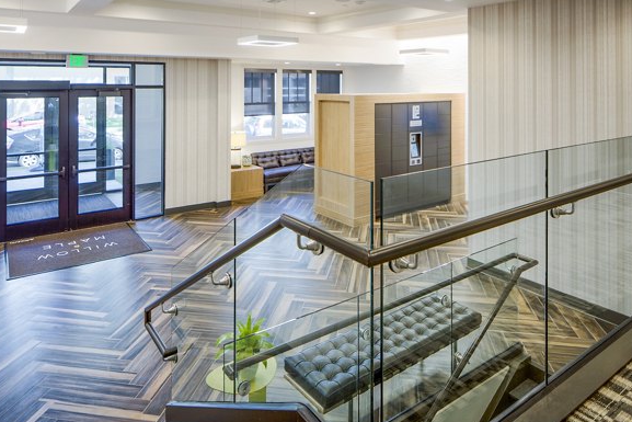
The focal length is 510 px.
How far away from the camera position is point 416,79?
11427mm

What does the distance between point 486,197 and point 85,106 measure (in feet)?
26.2

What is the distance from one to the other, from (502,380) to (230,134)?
29.0 ft

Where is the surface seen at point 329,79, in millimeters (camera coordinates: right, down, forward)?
(336, -3364, 13159)

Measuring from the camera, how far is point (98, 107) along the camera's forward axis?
8729mm

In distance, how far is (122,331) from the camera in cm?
499

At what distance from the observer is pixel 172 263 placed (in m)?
7.08

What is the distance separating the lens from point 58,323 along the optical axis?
5.13 metres

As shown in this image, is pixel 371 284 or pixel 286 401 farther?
pixel 286 401

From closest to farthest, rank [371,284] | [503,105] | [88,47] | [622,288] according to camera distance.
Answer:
[371,284]
[622,288]
[503,105]
[88,47]

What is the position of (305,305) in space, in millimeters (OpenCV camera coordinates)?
(-48, 413, 2258)

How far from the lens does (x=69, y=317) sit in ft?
17.3

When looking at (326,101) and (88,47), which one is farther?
(326,101)

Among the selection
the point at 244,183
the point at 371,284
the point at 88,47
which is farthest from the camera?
the point at 244,183

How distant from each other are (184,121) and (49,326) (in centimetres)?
539

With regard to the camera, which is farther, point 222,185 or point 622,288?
point 222,185

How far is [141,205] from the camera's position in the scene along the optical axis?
953cm

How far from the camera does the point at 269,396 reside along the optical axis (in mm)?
2205

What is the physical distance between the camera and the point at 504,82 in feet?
17.6

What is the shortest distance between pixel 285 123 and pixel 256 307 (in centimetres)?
1047

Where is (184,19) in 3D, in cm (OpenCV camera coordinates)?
(-217, -316, 848)

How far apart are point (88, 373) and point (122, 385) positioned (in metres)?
0.37

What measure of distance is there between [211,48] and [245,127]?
326 centimetres
